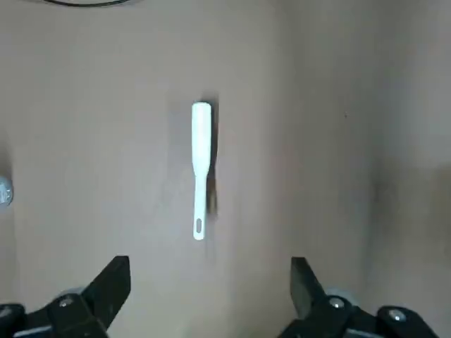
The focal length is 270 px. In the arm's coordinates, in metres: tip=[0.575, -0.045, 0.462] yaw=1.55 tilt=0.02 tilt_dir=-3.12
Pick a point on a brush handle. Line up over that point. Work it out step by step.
Brush handle: at (201, 181)
Spot straight below the gripper: (226, 173)
Error right in the image: about -0.052 m
Error up in the image: about -0.010 m
Image right, in the arm's axes = (cos(yaw), sin(yaw)) = (cos(1.55), sin(1.55)) = (0.021, 1.000)
Image up, in the arm's axes = (-sin(yaw), cos(yaw)) = (-1.000, 0.021)
Move = error right * image right + error up * image up = -0.052 * (0.021, 1.000) + (-0.010) * (-1.000, 0.021) = (0.009, -0.052) m
Target = tip + move = (0.575, -0.045) + (0.009, -0.052) = (0.584, -0.097) m
Length of the move = sqrt(0.009^2 + (-0.052)^2) = 0.053 m
Already lined up (within 0.02 m)? 0.053 >= 0.02, so no
